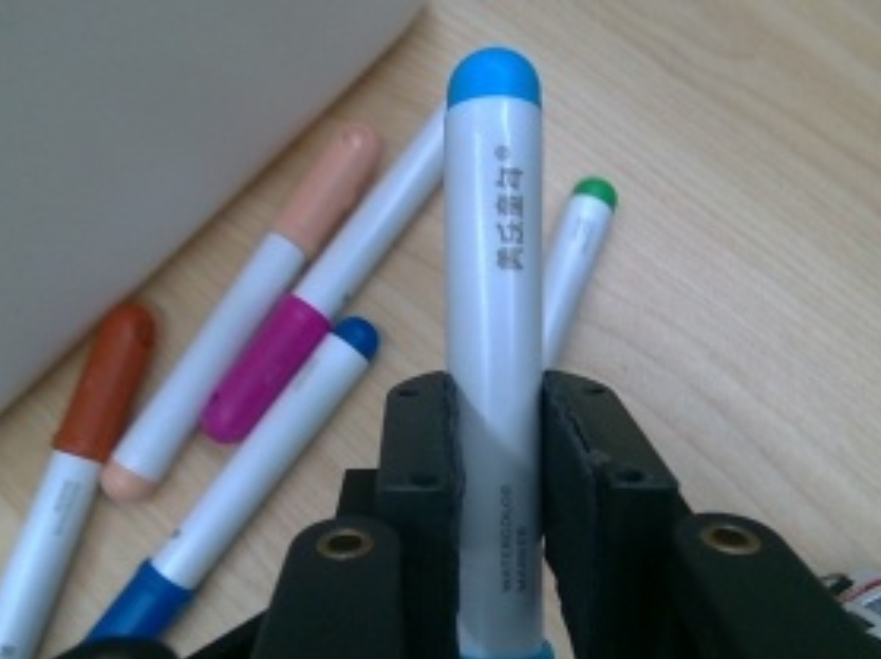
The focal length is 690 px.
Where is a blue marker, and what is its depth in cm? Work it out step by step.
Position in the image: (144, 609)
Edges: (219, 473), (259, 504)
Apparent size = √((259 − 219)² + (504 − 473)²) = 51 px
Physical size ≈ 1.4 cm
Depth = focal length × physical size ÷ apparent size = 690 × 1.4 ÷ 51 = 18.9 cm
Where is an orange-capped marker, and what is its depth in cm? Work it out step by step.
Position in the image: (1, 657)
Edges: (23, 527), (72, 547)
Apparent size = √((72 − 23)² + (547 − 527)²) = 53 px
Physical size ≈ 1.4 cm
Depth = focal length × physical size ÷ apparent size = 690 × 1.4 ÷ 53 = 18.2 cm
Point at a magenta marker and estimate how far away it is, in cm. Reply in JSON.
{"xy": [299, 321], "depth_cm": 19.9}
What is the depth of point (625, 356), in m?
0.210
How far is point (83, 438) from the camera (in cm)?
19.2
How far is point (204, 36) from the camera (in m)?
0.155
